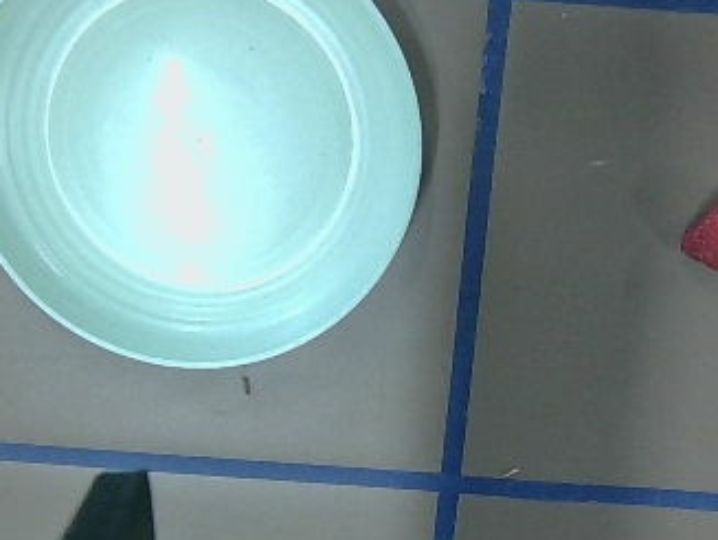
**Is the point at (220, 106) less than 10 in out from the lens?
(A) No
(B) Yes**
(A)

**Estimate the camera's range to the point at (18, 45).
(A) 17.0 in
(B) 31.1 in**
(A)

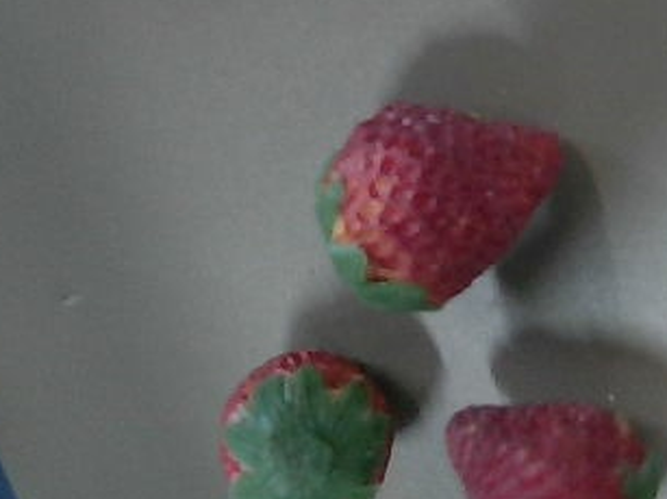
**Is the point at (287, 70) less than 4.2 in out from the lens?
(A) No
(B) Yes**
(A)

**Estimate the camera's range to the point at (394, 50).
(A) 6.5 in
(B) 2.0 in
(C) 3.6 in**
(A)

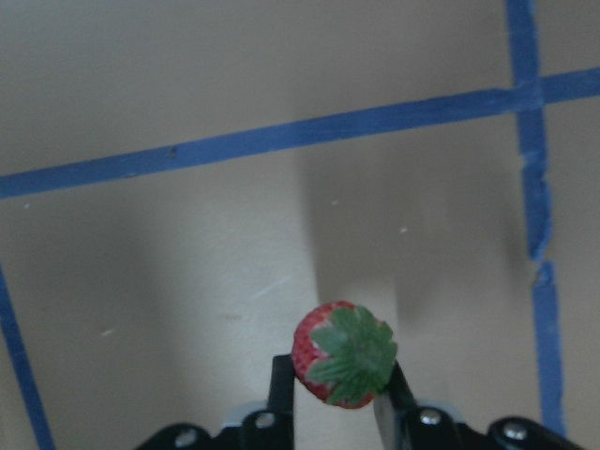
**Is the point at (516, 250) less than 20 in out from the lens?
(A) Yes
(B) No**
(A)

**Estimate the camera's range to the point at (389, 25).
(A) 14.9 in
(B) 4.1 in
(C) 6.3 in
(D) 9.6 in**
(C)

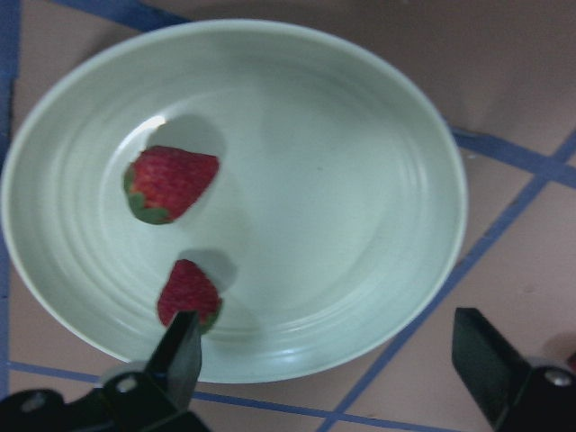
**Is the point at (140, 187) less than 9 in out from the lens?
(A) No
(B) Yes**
(B)

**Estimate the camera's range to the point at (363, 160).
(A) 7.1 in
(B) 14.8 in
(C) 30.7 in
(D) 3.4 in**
(A)

